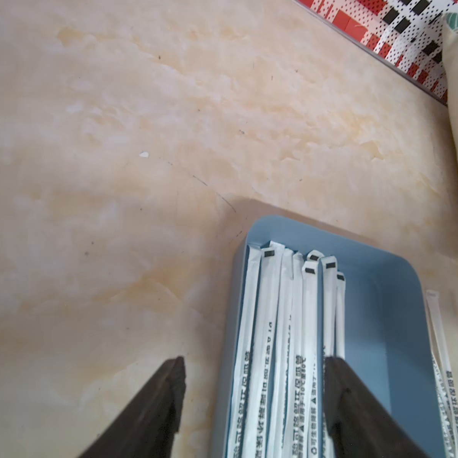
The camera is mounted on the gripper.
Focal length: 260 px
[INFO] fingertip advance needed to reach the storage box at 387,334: 12 centimeters
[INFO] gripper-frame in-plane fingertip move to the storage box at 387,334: 13 centimeters right and 12 centimeters down
